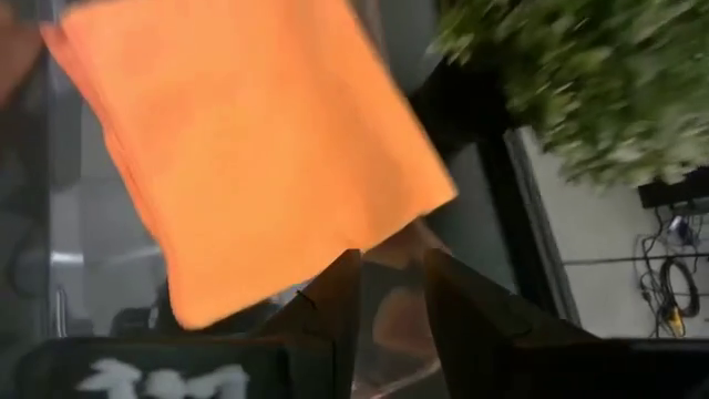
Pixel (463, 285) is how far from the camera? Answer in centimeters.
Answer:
Roughly 7.8cm.
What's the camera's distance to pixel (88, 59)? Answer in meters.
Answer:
Its depth is about 0.190m.
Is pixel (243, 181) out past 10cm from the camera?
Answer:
yep
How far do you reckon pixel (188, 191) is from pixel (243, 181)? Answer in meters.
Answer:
0.028m
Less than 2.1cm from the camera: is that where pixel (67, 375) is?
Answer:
nope
